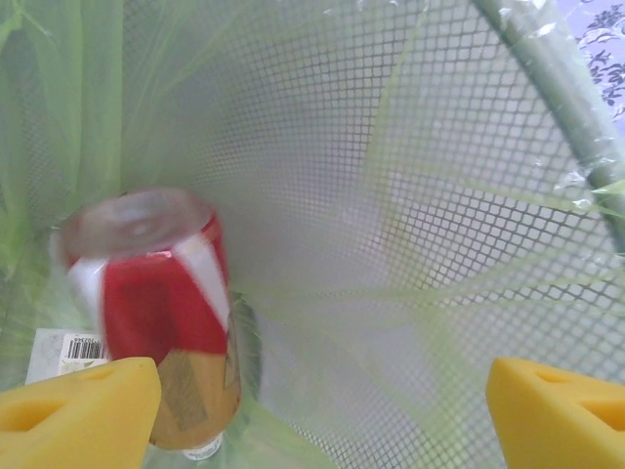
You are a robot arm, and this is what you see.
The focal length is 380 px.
Operator: Is the bin at (421, 195) on the gripper's line, within 30 millimetres?
Robot: No.
Operator: remaining TCP advance to the bin at (421, 195) (mm)?
Robot: 51 millimetres.
